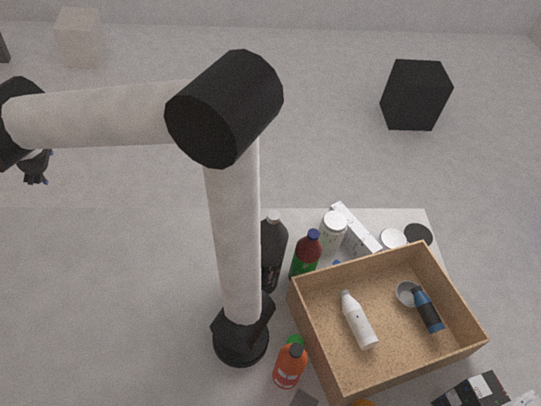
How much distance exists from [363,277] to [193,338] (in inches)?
19.80

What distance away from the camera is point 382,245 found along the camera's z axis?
1.292 meters

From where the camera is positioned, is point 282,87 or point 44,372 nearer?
point 282,87

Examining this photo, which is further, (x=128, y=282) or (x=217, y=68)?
(x=128, y=282)

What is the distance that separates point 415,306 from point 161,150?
195.8cm

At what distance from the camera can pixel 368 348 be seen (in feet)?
3.635

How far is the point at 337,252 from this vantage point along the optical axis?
1.294 meters

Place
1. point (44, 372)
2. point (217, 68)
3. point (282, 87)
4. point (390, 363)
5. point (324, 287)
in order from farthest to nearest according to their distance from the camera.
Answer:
point (324, 287) → point (390, 363) → point (44, 372) → point (282, 87) → point (217, 68)

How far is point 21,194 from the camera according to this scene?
93.66 inches

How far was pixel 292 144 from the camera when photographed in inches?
111.92

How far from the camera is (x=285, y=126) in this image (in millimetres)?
2946

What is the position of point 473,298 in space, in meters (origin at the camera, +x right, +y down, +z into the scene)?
(1.059, 0.497, 2.266)

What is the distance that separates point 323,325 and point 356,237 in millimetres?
267

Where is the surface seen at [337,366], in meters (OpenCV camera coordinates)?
(0.166, 0.407, 1.080)

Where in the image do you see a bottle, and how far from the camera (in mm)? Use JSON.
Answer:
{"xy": [427, 310], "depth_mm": 1127}

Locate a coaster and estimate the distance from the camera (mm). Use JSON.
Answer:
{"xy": [418, 233], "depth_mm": 1363}

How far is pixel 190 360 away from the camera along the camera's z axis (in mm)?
1055

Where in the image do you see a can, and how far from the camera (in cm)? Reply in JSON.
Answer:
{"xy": [391, 239], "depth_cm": 130.0}

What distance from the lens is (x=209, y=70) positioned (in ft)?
1.729

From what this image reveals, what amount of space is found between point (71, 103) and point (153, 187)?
1951 millimetres
